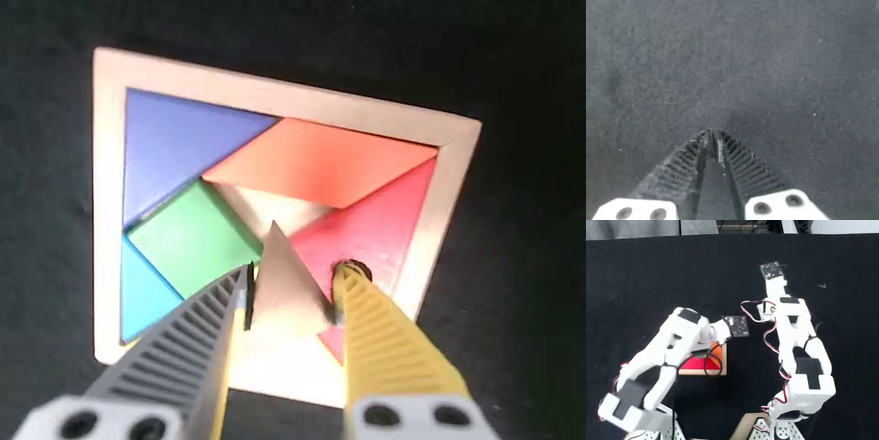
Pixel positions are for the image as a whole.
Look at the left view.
From the pale wooden triangle at x=282, y=287, how far is the light blue triangle at x=147, y=292? 0.069 m
Taking the violet-blue triangle at x=174, y=147 as the reference, how far behind it is the light blue triangle at x=147, y=292 in depth? 0.027 m
What distance separates the violet-blue triangle at x=174, y=147 from the green square at x=193, y=240? 0.032 m
